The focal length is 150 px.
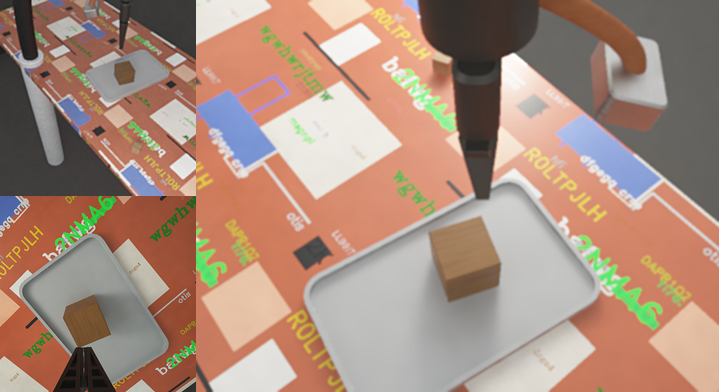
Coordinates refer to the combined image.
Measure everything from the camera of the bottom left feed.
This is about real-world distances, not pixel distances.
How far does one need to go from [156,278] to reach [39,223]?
21.1cm

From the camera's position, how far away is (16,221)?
222 mm

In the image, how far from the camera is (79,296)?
0.846ft

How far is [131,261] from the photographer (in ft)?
0.84

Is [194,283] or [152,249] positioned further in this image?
[194,283]

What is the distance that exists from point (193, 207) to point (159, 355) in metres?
0.26

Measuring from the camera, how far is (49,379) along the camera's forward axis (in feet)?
0.96

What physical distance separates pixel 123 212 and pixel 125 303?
14.5 centimetres

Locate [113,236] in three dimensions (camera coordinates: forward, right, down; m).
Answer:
(0.244, 0.025, -0.092)

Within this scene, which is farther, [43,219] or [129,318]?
[129,318]

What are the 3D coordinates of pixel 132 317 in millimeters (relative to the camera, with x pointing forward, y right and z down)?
(278, 61, 41)

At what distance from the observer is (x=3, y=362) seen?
0.27 m

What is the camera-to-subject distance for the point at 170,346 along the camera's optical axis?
30.5cm

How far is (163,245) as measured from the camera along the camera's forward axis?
0.26m

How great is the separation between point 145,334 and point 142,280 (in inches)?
3.98

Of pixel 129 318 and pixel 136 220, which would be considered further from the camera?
pixel 129 318

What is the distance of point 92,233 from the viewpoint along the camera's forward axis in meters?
0.24
